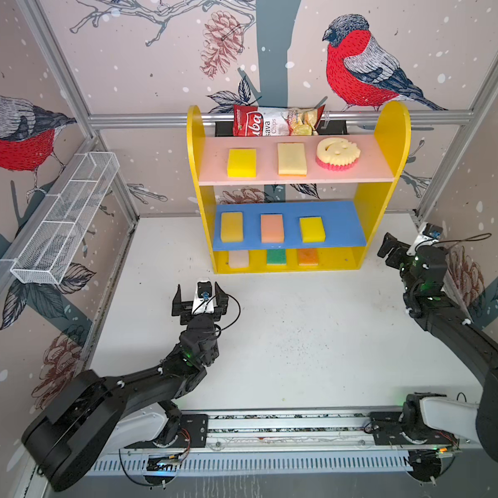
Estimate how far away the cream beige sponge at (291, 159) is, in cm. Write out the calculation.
True span ≈ 7.8 cm
Edge pixels: (276, 159), (306, 159)
Span in pixels = 306 - 276 = 30 px
Focal length ≈ 300 px
Distance = focal length * true span / span in pixels = 300 * 7.8 / 30 = 78.0 cm
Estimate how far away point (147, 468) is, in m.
0.71
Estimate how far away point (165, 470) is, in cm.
72.6
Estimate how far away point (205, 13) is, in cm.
76.9
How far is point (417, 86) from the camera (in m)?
0.90
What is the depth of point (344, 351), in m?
0.87
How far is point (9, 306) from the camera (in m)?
0.68
